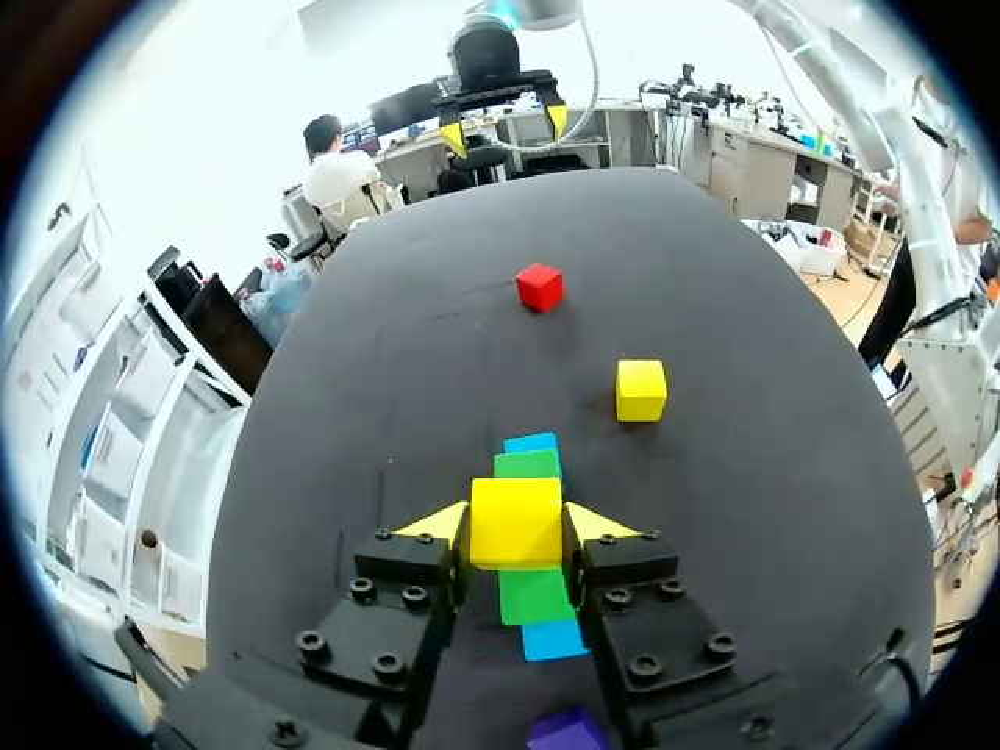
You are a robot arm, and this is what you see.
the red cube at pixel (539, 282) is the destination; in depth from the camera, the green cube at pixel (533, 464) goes farther
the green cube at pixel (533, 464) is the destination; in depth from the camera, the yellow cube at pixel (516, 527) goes farther
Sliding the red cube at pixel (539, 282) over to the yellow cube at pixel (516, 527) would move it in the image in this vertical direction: down.
